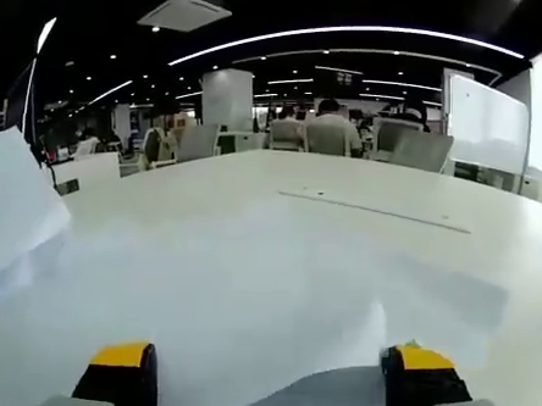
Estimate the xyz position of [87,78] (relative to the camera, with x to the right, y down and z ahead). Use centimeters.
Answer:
(-407.6, -296.7, 418.2)

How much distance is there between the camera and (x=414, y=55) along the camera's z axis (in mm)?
4003

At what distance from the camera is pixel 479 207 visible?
388 millimetres

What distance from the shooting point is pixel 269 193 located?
0.414 meters

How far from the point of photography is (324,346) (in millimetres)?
119

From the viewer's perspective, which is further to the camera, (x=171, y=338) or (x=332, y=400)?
(x=171, y=338)

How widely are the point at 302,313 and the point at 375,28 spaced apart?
4.332 meters

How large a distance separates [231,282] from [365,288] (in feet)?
0.323

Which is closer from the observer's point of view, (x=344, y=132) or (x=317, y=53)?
(x=344, y=132)

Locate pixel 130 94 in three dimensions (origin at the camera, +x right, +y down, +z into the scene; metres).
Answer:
(-3.104, -2.521, 4.754)

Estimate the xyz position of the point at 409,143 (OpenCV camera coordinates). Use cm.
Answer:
(64.5, -29.8, 106.2)

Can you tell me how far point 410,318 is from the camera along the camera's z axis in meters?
0.134

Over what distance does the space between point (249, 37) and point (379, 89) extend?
3.022m

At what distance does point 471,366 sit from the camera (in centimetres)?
8.7

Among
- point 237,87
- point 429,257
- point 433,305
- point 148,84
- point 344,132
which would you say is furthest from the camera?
point 237,87

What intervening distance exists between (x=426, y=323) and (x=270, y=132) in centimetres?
370.7

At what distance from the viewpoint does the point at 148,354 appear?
0.271ft

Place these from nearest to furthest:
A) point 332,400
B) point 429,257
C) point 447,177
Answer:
point 332,400, point 429,257, point 447,177

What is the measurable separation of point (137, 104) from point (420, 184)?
585.5 centimetres

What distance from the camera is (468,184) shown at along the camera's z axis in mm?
611

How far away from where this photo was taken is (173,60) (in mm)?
4508

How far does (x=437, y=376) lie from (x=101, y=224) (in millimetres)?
364

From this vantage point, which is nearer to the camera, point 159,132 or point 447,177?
point 447,177
